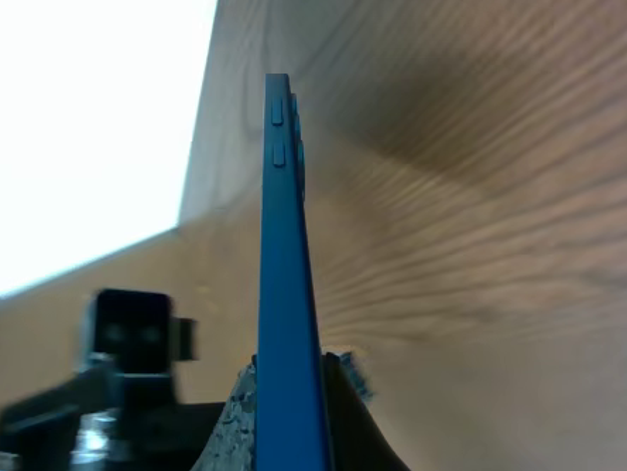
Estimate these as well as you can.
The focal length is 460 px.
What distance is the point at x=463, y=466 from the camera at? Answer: 37.8 centimeters
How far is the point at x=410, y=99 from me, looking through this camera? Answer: 27.6 centimeters
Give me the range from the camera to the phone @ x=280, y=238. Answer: 9.3 centimeters
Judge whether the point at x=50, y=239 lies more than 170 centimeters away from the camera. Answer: no
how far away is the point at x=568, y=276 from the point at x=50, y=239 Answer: 70.8 centimeters
